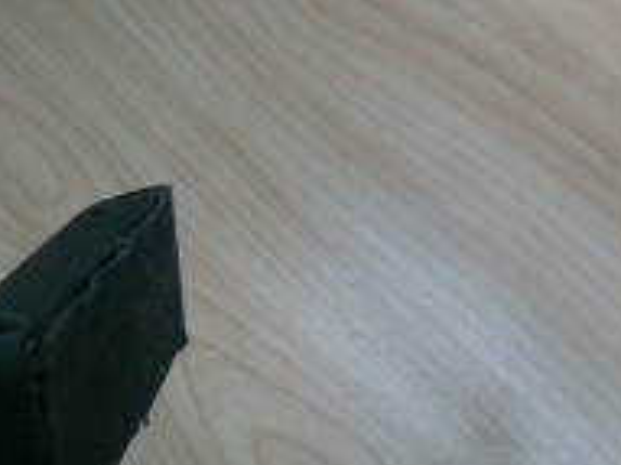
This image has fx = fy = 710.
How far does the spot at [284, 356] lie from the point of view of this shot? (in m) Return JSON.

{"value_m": 0.179}

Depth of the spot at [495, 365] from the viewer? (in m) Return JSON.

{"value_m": 0.176}

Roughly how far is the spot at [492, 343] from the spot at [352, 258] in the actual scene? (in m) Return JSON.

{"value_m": 0.042}

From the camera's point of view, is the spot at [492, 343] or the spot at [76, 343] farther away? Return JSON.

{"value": "spot at [492, 343]"}

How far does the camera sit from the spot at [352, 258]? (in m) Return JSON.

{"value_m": 0.187}

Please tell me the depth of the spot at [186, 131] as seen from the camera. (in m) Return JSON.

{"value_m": 0.201}

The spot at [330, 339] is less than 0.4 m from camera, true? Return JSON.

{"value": true}

